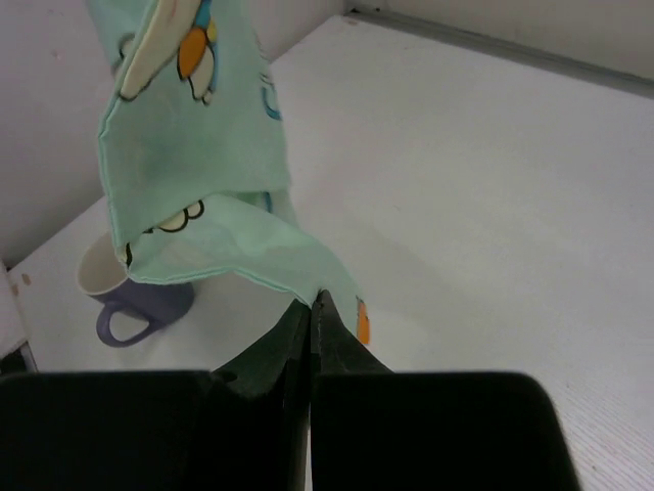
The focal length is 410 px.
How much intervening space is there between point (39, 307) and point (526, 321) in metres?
0.587

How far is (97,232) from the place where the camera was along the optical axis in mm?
585

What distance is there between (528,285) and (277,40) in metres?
0.605

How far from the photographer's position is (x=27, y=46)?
502 mm

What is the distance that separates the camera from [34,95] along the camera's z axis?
1.738 feet

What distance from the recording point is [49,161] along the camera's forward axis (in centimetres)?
57.9

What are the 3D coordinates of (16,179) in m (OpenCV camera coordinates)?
(-0.441, -0.098, 0.565)

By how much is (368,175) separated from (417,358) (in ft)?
0.765

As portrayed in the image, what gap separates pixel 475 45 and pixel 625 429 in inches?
20.24

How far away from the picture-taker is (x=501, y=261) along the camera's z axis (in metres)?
0.383

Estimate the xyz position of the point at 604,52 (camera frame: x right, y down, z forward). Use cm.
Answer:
(33.1, -23.5, 47.9)

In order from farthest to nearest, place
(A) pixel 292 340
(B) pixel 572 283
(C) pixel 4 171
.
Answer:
(C) pixel 4 171 → (B) pixel 572 283 → (A) pixel 292 340

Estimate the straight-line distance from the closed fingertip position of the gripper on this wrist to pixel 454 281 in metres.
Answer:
0.268

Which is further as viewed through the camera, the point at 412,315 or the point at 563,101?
the point at 563,101

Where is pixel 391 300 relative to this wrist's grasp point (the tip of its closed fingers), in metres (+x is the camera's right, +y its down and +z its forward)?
(0.067, 0.031, 0.245)

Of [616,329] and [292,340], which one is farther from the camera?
[616,329]

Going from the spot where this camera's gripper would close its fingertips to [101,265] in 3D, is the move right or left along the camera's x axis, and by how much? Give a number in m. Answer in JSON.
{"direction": "left", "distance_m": 0.230}

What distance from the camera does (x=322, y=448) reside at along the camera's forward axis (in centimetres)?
3.1

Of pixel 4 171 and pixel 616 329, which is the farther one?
pixel 4 171

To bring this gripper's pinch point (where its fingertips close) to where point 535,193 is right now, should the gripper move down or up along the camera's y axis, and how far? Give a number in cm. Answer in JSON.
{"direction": "up", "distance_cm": 7.5}

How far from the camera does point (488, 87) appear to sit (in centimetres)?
52.0

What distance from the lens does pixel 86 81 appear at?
0.560m

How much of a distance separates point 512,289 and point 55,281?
57.4 cm

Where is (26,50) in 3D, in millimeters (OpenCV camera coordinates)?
(-381, -249, 503)

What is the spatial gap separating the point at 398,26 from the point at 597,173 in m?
0.422

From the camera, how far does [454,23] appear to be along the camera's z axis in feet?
1.965

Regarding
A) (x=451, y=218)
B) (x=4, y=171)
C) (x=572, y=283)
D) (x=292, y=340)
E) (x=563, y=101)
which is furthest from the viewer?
(x=4, y=171)
